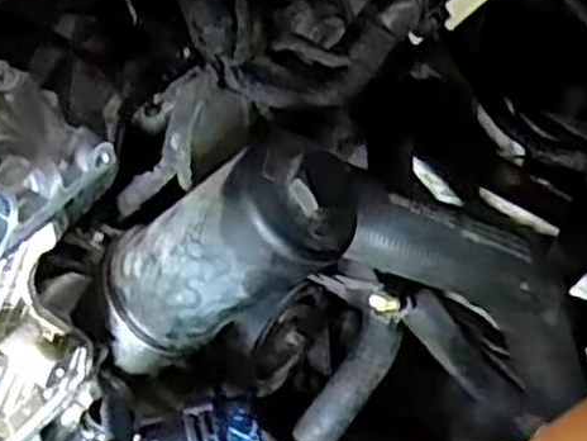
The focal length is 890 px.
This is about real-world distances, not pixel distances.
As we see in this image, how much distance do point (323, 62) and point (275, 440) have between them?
22.2 cm

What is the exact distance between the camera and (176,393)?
49.5 centimetres

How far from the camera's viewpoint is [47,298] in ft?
1.411

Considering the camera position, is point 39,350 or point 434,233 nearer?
point 39,350

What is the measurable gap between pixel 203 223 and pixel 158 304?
0.197ft

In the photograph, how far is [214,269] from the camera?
1.295 feet

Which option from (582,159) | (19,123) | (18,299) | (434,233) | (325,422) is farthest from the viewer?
(582,159)

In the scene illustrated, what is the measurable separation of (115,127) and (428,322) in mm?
216

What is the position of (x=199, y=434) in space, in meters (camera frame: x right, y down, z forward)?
(-0.043, 0.096, 0.402)

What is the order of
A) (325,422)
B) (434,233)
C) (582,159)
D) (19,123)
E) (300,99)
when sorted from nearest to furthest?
1. (19,123)
2. (300,99)
3. (434,233)
4. (325,422)
5. (582,159)

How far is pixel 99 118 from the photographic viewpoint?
43.4cm

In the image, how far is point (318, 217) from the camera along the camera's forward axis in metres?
0.373

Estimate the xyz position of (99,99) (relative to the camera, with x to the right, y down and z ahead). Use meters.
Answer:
(-0.096, -0.060, 0.438)

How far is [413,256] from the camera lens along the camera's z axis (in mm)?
454

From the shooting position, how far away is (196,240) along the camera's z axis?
1.294 ft

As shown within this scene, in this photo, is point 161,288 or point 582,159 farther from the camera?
point 582,159

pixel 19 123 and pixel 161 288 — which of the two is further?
pixel 161 288

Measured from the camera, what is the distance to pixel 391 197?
45.4 cm

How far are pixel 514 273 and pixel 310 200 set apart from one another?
0.475ft

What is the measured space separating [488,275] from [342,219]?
117 millimetres

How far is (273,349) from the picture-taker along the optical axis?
50.6cm

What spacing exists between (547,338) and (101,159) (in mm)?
260

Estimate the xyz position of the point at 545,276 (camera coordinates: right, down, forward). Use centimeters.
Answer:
(13.1, 2.9, 47.1)
